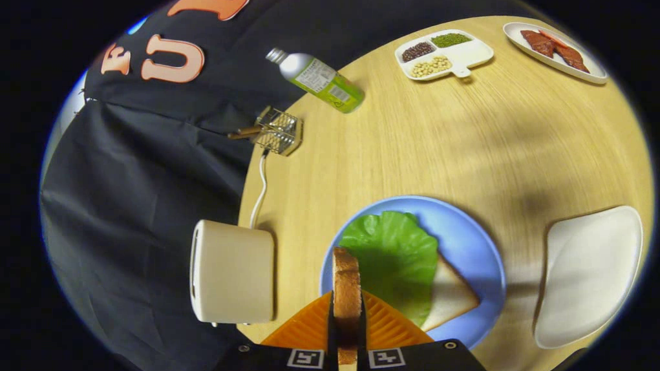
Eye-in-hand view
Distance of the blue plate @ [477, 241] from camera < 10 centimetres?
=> no
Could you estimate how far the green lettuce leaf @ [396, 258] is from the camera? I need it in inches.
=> Somewhere near 7.2 inches.
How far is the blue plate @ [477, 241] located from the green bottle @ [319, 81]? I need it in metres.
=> Somewhere around 0.326 metres.
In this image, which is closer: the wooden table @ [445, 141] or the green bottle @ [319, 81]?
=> the wooden table
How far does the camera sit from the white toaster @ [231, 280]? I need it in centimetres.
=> 31.1 centimetres or so.
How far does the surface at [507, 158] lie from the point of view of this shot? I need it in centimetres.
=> Its depth is about 15.2 centimetres.
